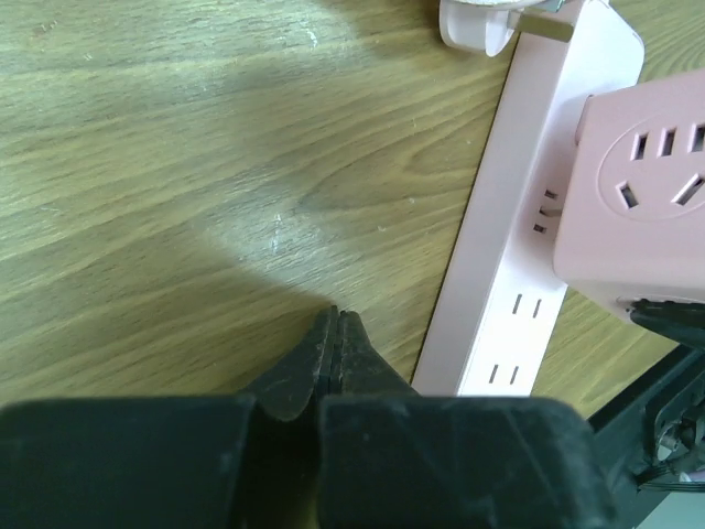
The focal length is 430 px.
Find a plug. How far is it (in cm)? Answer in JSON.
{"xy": [630, 247], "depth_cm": 10.7}
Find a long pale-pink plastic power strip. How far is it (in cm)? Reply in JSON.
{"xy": [500, 300], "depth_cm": 15.4}
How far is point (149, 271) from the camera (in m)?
0.118
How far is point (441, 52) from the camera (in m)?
0.148
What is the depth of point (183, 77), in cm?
11.1
